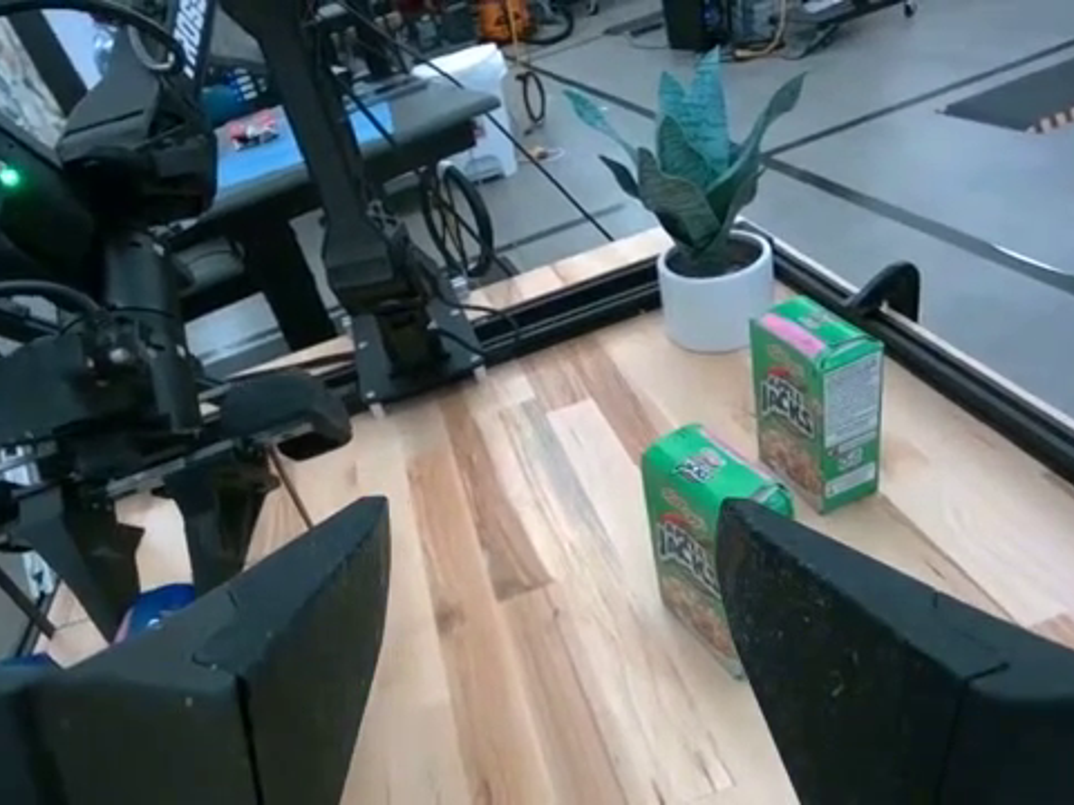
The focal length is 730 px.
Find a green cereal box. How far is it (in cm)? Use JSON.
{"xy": [817, 358], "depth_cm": 41.6}
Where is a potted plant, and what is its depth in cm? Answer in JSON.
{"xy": [692, 180], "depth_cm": 60.1}
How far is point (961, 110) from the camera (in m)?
3.29
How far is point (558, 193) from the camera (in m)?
3.59
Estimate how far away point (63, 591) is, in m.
0.63
